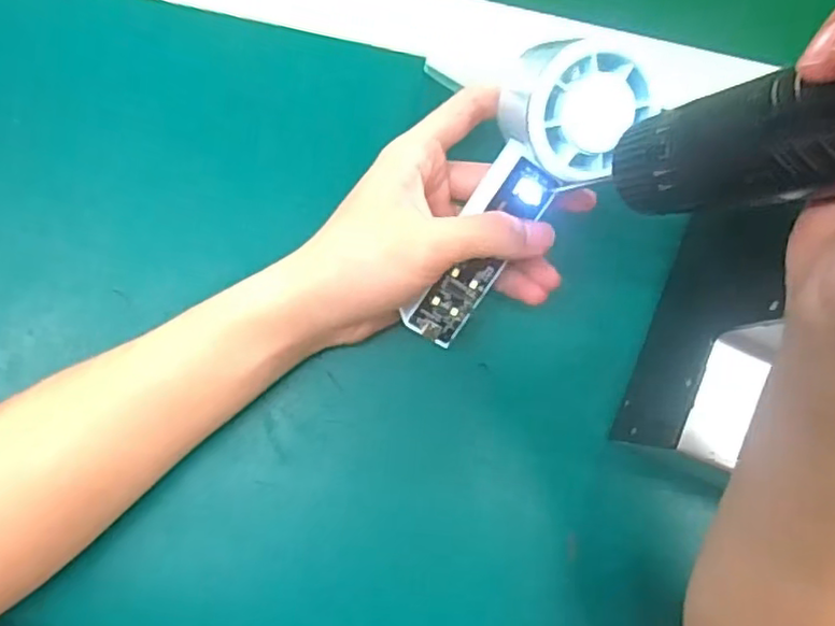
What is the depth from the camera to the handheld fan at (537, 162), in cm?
30.8
